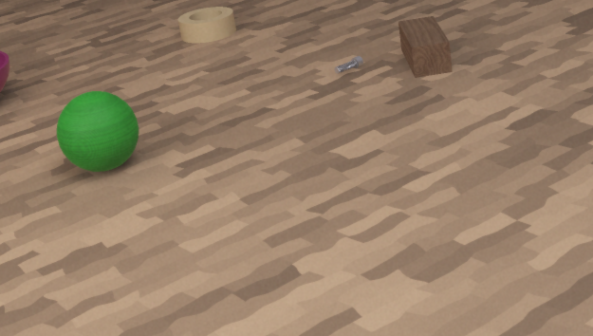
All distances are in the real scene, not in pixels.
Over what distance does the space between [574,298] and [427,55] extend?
358 mm

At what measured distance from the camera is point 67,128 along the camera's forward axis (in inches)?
30.15

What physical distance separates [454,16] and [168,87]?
27.2cm

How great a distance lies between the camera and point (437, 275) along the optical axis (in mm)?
592

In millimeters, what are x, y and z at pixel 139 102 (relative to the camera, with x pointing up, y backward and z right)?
(54, -919, -129)

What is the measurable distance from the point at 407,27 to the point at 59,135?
309 mm

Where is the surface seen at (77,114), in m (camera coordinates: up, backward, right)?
(0.037, -0.764, -0.150)

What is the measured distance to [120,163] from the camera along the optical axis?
0.784 meters

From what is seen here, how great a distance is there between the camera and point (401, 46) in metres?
0.940

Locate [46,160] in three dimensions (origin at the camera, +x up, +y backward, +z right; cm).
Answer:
(0.5, -83.0, -18.5)

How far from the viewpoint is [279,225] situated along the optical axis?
675mm

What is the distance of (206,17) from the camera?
1086mm

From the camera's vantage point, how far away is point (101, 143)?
763 mm

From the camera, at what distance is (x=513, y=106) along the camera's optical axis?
0.794 metres

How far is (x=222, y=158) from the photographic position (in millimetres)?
784
